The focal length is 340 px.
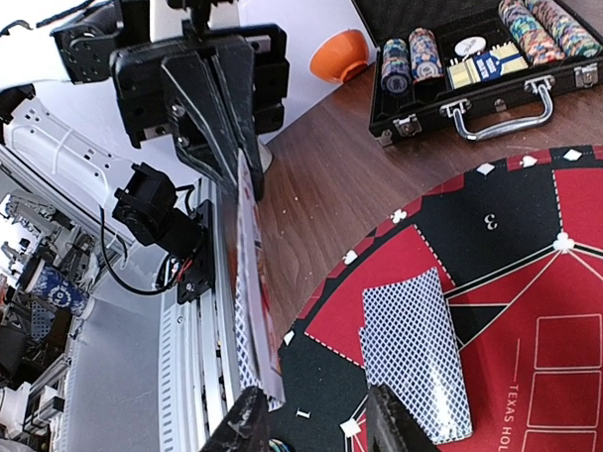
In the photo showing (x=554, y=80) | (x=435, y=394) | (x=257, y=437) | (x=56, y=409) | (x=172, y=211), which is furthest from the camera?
(x=56, y=409)

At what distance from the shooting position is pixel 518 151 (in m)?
0.26

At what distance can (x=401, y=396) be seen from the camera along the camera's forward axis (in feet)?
0.62

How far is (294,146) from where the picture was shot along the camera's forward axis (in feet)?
1.69

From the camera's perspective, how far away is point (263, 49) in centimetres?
17.8

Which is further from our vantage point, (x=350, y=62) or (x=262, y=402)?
(x=350, y=62)

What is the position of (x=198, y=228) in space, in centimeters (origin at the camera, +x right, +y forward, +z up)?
(-15.2, 48.3, -0.4)

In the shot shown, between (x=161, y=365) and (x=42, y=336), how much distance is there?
302.7cm

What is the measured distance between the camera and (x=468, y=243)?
0.805ft

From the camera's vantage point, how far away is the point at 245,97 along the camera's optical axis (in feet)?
0.47

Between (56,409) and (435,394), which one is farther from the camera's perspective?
(56,409)

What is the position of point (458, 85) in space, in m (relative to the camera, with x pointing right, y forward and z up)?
(0.173, 0.321, 0.154)

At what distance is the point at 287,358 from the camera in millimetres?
288

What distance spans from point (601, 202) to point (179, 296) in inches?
19.27

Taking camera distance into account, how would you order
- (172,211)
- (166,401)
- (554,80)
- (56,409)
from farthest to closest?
(56,409)
(172,211)
(166,401)
(554,80)

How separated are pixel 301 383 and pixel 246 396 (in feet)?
0.66

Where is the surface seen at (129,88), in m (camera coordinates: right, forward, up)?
(-0.088, 0.147, 0.069)

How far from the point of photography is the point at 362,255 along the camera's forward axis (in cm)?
30.6

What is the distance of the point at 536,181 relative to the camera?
0.23 meters

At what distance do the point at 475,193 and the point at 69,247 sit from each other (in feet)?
4.44

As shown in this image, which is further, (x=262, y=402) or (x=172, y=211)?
(x=172, y=211)

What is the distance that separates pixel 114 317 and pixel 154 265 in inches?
5.51

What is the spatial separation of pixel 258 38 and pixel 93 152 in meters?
0.32
